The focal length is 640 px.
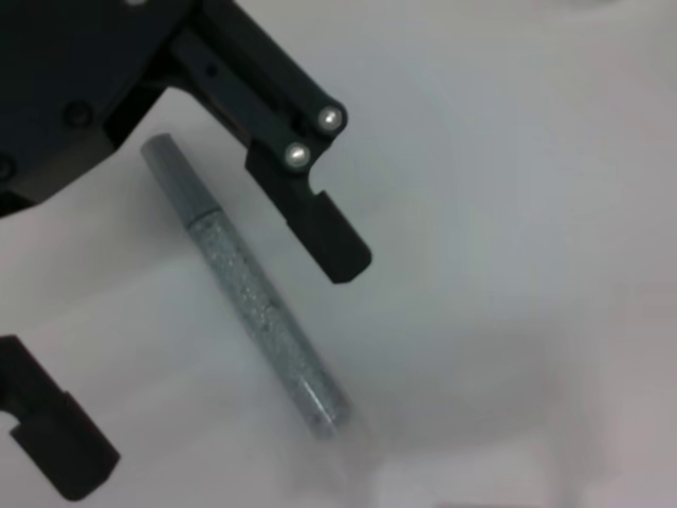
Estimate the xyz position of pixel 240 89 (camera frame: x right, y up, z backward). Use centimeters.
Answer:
(-1.9, 3.1, -11.9)

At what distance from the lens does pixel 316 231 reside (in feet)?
0.44

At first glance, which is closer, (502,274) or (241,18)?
(241,18)

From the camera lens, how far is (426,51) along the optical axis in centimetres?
23.3

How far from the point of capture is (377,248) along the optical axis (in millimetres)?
220

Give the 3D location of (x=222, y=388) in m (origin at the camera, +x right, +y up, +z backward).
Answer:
(-0.040, -0.044, -0.211)

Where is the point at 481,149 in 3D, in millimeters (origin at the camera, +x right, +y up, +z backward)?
(48, 37, -226)

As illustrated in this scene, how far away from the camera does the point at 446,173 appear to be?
8.84 inches

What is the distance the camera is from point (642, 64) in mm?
232

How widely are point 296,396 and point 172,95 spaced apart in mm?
115

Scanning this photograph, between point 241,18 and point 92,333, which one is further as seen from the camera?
point 92,333

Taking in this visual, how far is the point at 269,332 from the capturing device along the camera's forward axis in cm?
20.3

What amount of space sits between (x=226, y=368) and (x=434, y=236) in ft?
0.27

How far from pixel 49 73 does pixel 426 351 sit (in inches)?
5.79

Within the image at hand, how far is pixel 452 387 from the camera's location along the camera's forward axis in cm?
21.1

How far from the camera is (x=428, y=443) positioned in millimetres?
207

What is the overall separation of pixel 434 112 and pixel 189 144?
87 mm

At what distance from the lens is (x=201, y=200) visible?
0.693ft

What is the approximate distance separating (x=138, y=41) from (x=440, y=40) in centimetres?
15.5

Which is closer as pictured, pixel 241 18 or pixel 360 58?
pixel 241 18

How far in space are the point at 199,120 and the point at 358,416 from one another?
0.12 metres
